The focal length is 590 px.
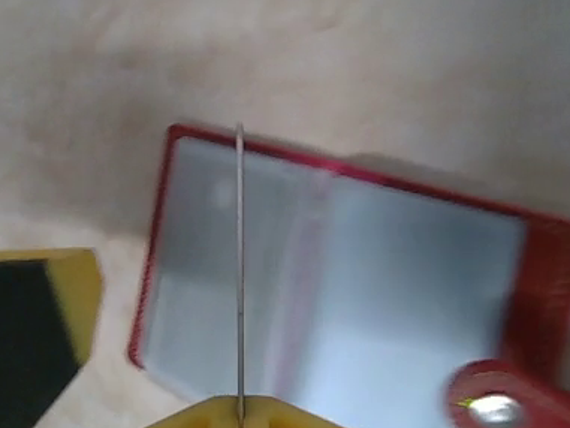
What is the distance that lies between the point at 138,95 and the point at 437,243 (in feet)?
0.504

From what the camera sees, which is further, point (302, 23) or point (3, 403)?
point (302, 23)

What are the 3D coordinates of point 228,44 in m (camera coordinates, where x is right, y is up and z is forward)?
(-0.022, 0.065, 0.224)

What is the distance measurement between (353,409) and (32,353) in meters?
0.099

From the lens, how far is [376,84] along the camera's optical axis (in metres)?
0.184

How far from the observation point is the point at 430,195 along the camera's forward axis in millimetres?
173

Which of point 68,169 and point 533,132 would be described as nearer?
point 533,132

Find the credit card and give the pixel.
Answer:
[240,273]

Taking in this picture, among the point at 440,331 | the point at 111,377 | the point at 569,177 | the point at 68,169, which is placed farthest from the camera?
the point at 68,169

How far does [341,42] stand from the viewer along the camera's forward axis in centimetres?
19.2

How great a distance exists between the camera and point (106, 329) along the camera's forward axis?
0.274m

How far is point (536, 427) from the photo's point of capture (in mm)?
133

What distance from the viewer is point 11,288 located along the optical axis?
153mm

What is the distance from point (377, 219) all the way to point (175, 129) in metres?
0.102

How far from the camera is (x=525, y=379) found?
0.134 m

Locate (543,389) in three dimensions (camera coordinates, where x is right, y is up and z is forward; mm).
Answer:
(56, -38, 133)

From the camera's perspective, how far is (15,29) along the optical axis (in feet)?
1.108

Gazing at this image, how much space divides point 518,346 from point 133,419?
0.175m
